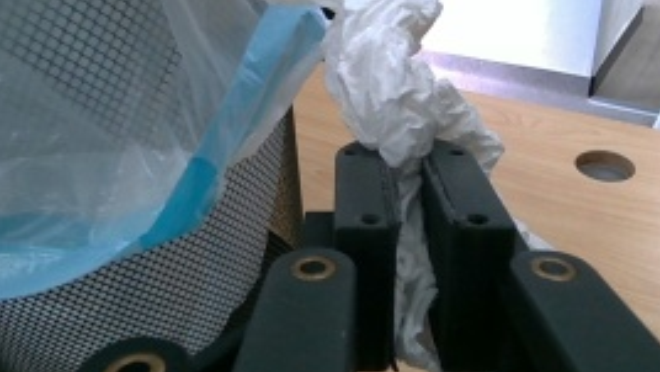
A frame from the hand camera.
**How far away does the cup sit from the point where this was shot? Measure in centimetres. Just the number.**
no cup in view

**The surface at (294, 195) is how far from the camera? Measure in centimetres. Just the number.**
34.3

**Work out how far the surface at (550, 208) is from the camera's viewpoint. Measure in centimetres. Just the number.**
42.9

